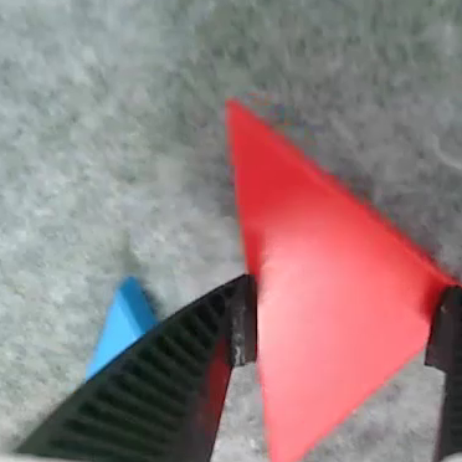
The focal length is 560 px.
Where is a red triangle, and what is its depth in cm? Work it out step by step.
Location: (349, 292)
Endpoints: (259, 286), (433, 263)
Size in pixels = sqrt((433 - 259)^2 + (286 - 263)^2) = 176 px
Actual size ≈ 3.8 cm
Depth = focal length * actual size / size in pixels = 560 * 3.8 / 176 = 12.1 cm
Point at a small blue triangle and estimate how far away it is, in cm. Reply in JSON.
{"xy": [131, 316], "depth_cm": 13.4}
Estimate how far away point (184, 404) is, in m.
0.089
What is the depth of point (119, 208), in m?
0.136
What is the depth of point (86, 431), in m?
0.083
